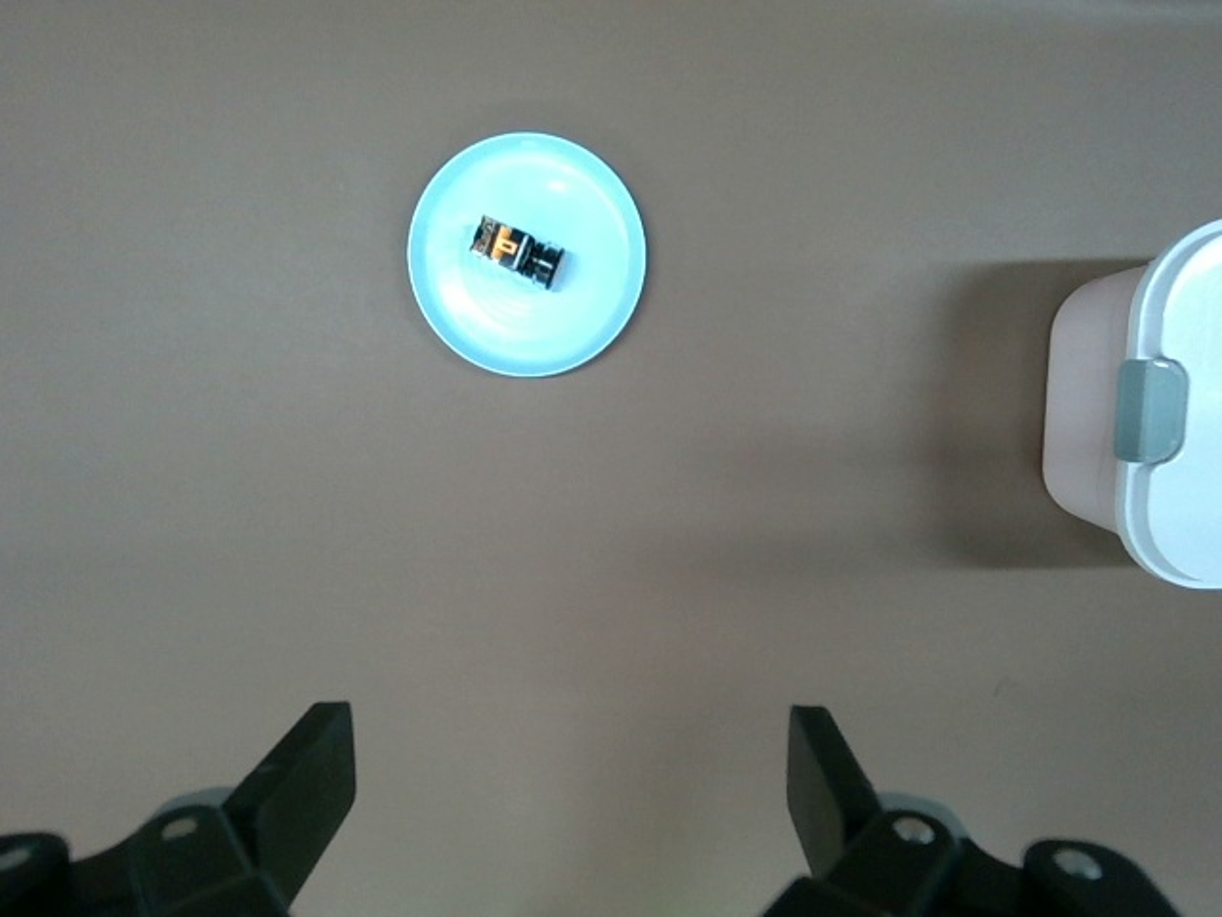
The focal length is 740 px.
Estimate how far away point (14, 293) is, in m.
0.59
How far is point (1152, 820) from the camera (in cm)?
66.8
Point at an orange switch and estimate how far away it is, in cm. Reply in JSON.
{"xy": [518, 249], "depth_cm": 55.4}
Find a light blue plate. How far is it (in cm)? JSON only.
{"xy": [545, 329], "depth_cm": 59.4}
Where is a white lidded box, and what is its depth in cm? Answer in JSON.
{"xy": [1188, 497], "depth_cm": 47.0}
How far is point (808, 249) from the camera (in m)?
0.59
